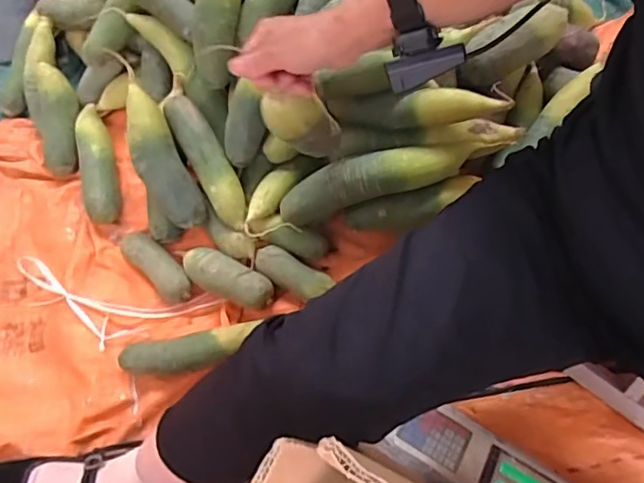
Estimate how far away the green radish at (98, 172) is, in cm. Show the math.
Endpoints: (89, 104), (106, 225)
Real size ~ 19.8 cm
Size in the image = sqrt((106 - 89)**2 + (225 - 104)**2) = 122 px
Focal length ~ 550 px
Distance = focal length * real size / size in the image = 550 * 19.8 / 122 = 89.3 cm
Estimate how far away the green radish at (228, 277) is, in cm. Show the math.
Endpoints: (183, 255), (270, 302)
Real size ~ 14.2 cm
Size in the image = sqrt((270 - 183)**2 + (302 - 255)**2) = 99 px
Distance = focal length * real size / size in the image = 550 * 14.2 / 99 = 78.9 cm
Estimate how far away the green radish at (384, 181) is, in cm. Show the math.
Endpoints: (279, 213), (467, 147)
Real size ~ 26.8 cm
Size in the image = sqrt((467 - 279)**2 + (213 - 147)**2) = 199 px
Distance = focal length * real size / size in the image = 550 * 26.8 / 199 = 74.1 cm
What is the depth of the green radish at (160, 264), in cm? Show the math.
Endpoints: (126, 234), (188, 300)
Real size ~ 13.5 cm
Size in the image = sqrt((188 - 126)**2 + (300 - 234)**2) = 91 px
Distance = focal length * real size / size in the image = 550 * 13.5 / 91 = 81.6 cm
